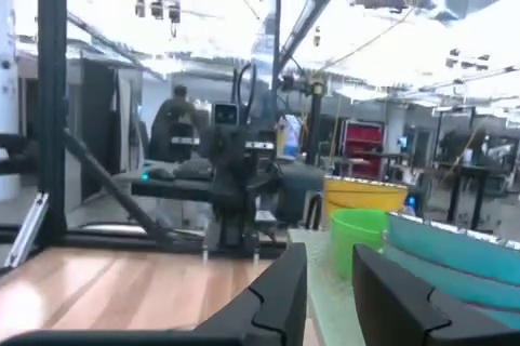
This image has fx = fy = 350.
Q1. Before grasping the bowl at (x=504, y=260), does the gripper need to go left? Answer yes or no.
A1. no

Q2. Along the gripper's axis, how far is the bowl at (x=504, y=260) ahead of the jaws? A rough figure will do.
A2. Still 3 inches.

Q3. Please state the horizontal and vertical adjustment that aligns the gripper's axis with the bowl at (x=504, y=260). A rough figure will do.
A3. It's 4 inches right and 2 inches down in the gripper's frame.

